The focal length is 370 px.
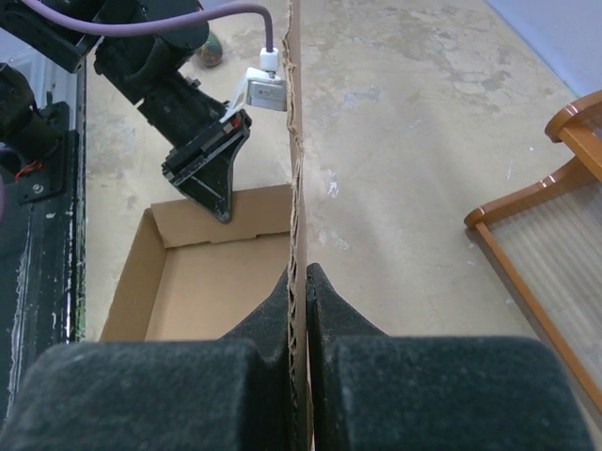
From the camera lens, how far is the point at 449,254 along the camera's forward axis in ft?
1.39

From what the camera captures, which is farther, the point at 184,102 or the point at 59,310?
the point at 59,310

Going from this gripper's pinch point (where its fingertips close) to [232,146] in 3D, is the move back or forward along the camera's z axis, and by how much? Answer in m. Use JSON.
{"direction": "forward", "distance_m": 0.224}

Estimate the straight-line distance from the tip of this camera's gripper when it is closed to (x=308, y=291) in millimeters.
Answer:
41

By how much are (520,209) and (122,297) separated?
1.484ft

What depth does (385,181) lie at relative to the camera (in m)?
0.48

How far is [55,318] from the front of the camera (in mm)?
454

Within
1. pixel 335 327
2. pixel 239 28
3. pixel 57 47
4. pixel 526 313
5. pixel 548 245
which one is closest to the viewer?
pixel 335 327

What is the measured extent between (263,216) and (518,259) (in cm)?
29.3

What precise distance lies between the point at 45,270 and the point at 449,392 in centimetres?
58.3

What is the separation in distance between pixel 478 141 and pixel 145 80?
0.41 meters

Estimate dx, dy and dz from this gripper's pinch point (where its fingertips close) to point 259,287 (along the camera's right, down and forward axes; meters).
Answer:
(-0.054, 0.051, 0.278)

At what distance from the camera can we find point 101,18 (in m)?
0.29

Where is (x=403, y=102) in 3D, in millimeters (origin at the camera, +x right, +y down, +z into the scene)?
(141, -186, 536)

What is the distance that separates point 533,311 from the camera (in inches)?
14.23

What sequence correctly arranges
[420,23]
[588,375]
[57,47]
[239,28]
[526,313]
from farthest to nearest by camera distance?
[239,28] → [420,23] → [526,313] → [588,375] → [57,47]

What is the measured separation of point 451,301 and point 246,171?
0.31 meters

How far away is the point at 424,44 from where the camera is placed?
58.6 centimetres

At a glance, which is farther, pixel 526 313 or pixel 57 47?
pixel 526 313

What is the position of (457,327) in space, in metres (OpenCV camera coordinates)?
(0.158, 0.102, 0.386)

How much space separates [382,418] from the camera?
3.0cm

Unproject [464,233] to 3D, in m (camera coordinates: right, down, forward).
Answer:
(0.184, 0.004, 0.432)

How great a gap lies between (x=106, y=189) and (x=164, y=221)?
6.64 inches

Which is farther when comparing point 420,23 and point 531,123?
point 420,23

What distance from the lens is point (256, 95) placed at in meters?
0.35

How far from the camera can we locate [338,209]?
0.47 m

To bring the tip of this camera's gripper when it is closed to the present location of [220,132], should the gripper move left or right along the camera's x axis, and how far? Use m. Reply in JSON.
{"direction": "left", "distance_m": 0.082}
